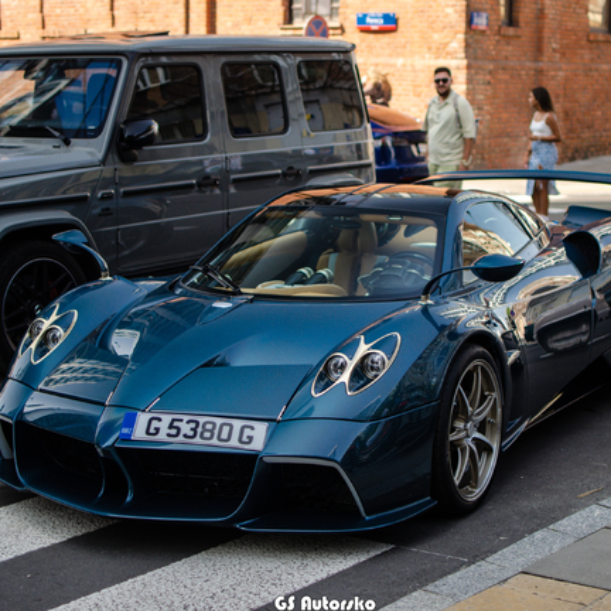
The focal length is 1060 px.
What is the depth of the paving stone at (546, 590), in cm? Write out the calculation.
Endpoints: (501, 585), (591, 603)
Actual span: about 31.2 cm
Apparent span = sqrt((591 - 501)^2 + (603 - 585)^2) = 92 px
Depth = focal length * actual span / apparent span = 1060 * 31.2 / 92 = 359.5 cm
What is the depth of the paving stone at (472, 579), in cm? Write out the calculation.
Endpoints: (425, 589), (520, 569)
Actual span: about 34.0 cm
Apparent span = sqrt((520 - 425)^2 + (589 - 569)^2) = 97 px
Depth = focal length * actual span / apparent span = 1060 * 34.0 / 97 = 371.5 cm
